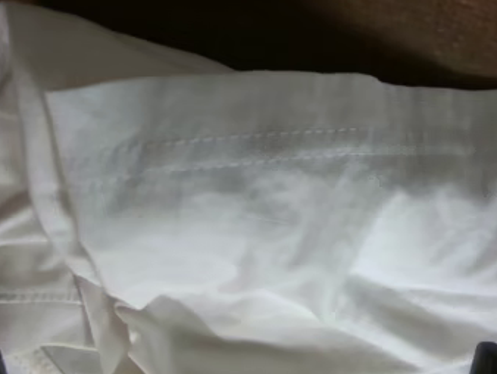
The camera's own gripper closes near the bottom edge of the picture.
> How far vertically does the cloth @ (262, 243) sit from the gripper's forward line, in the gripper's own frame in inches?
0.2 in up
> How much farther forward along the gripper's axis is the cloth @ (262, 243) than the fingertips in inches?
1.6 in
